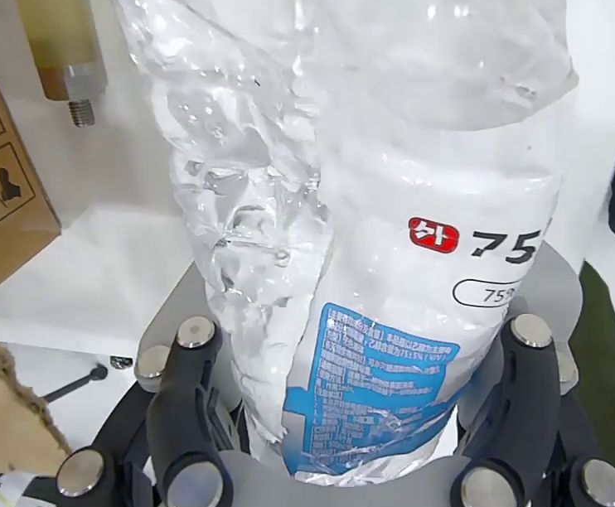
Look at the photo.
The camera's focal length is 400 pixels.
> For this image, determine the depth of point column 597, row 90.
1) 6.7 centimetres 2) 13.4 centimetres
2
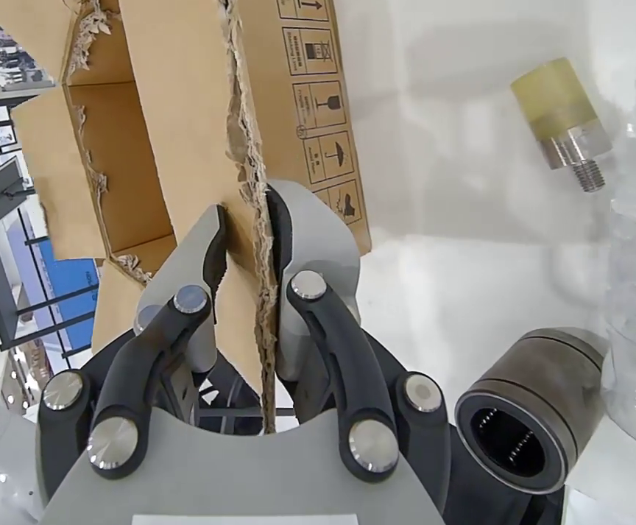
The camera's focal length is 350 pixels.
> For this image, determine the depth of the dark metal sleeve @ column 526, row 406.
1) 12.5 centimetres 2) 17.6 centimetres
2
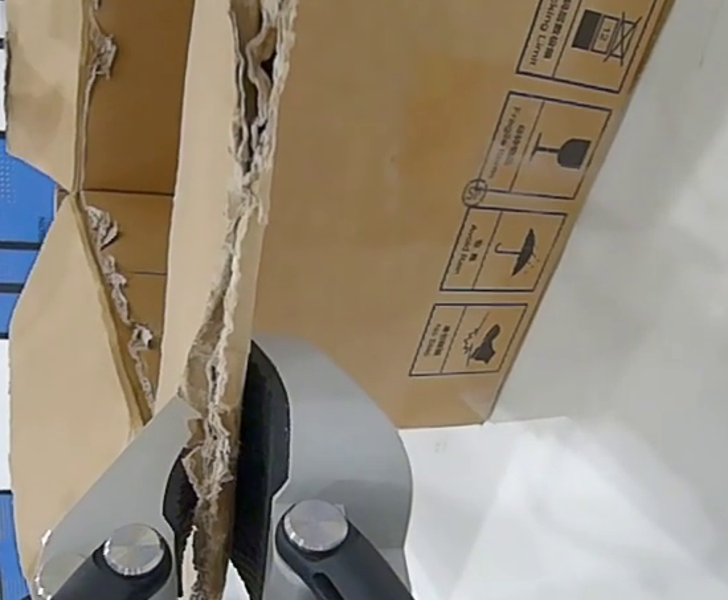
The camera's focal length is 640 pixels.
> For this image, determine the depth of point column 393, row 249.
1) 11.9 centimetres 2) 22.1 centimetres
2
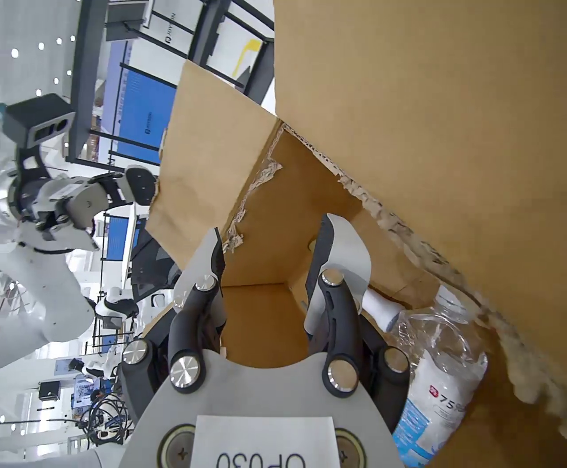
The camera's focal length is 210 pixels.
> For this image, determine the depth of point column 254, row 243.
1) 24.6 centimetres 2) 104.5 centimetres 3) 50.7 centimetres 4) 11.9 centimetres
1
